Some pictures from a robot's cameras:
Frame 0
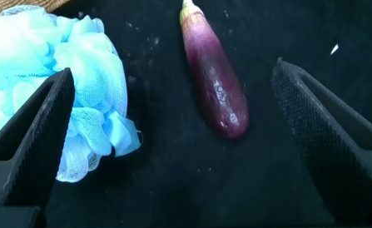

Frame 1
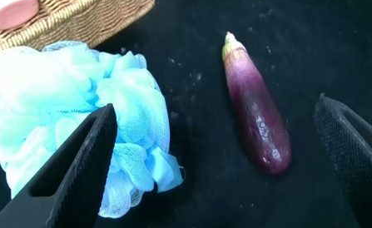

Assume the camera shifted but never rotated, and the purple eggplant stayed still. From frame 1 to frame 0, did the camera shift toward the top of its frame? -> no
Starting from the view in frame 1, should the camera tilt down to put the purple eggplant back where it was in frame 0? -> yes
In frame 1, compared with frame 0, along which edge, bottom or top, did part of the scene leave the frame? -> bottom
